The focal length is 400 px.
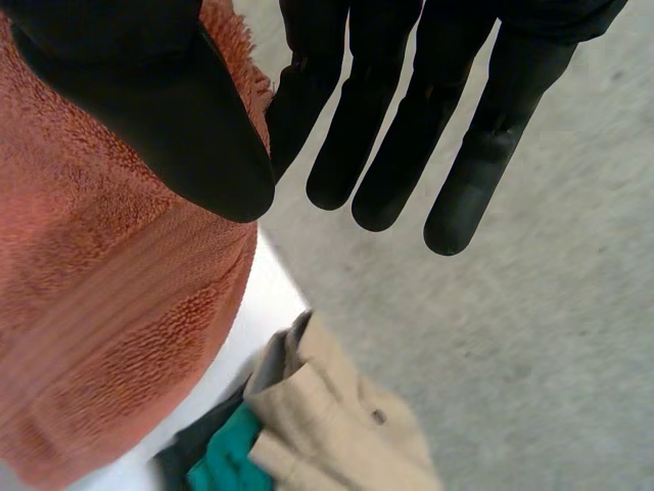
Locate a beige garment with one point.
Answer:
(327, 418)

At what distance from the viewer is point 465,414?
27.93 inches

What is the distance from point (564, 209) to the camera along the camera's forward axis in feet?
1.972

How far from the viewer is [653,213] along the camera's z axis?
567 mm

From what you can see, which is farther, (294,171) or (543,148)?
(294,171)

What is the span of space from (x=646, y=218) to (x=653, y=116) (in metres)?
0.141

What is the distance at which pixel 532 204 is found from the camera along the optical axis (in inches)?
24.15

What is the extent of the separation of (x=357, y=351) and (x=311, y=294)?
0.137m

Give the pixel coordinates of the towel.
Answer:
[103, 308]

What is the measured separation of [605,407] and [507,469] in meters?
0.197

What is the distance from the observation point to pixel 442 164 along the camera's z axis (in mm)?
643

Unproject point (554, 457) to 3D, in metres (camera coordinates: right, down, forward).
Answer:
(0.390, 0.364, 0.673)

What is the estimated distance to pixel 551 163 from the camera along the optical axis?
0.595 metres

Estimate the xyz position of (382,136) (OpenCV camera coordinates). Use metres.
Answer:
(0.098, -0.175, 0.668)

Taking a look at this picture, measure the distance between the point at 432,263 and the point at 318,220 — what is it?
213mm

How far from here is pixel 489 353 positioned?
0.676 m

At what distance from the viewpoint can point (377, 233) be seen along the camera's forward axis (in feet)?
2.290
